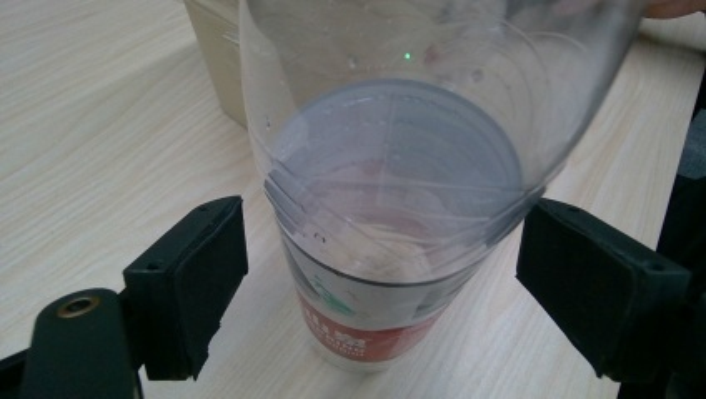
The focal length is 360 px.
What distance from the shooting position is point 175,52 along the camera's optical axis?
0.31m

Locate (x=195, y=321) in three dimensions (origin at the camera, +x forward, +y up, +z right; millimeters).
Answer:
(70, -24, -31)

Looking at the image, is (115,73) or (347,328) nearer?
(347,328)

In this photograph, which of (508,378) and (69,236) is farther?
(69,236)

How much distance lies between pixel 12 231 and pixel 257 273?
14.4 cm

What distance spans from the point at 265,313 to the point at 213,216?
123mm

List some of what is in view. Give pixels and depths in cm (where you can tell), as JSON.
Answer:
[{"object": "clear plastic bottle", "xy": [400, 192]}, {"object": "desk", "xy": [100, 132], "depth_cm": 25.3}]

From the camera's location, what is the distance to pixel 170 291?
0.06 meters

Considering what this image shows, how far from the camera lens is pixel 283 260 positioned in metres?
0.21

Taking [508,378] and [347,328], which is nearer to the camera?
[347,328]

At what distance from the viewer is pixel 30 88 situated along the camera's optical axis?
273 mm

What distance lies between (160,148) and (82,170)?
0.05 m

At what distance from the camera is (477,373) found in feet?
0.60

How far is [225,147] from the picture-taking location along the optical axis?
0.25 m

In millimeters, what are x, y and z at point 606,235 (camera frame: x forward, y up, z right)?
(74, -7, 52)

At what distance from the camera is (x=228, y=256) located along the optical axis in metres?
0.08

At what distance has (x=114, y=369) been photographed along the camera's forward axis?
0.05 metres

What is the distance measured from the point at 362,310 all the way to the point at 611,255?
5.6 cm
